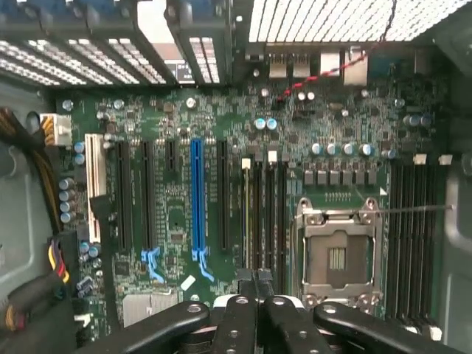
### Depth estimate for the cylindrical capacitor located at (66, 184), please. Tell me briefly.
23.3cm, roughly.

